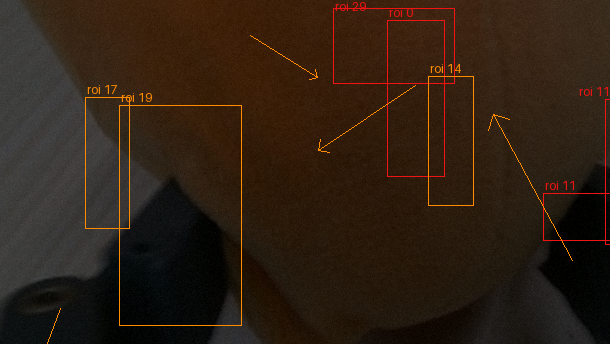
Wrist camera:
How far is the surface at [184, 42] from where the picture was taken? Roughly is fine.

68 mm

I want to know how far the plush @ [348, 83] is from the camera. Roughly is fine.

60 mm

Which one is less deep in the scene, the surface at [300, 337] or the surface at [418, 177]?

the surface at [418, 177]

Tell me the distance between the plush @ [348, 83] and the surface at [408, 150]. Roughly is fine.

11 mm

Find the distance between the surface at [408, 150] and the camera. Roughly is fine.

61 mm

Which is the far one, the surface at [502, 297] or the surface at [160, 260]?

the surface at [502, 297]

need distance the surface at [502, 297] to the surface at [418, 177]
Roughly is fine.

70 mm

